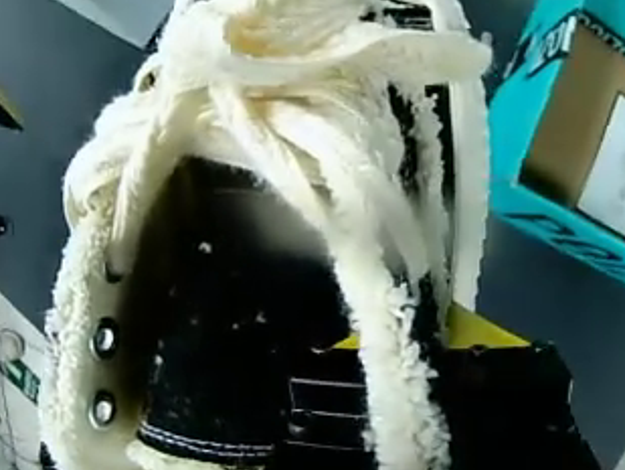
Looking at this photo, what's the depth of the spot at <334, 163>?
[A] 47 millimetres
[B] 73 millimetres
B
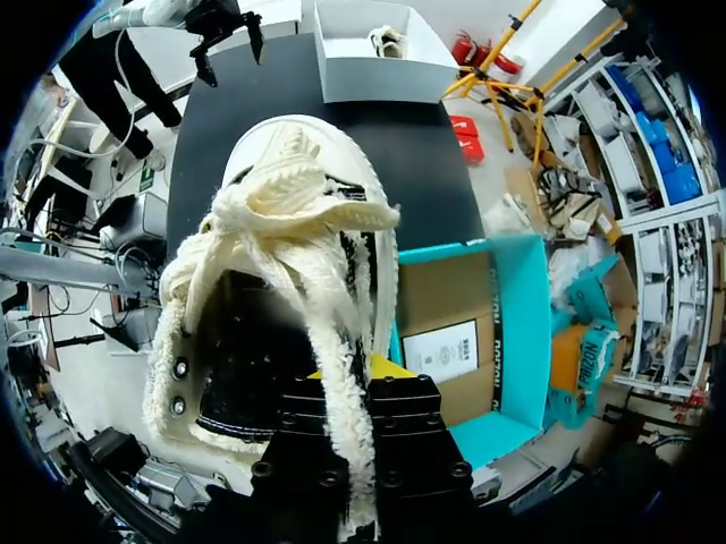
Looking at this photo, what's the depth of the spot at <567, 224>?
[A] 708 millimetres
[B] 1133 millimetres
B
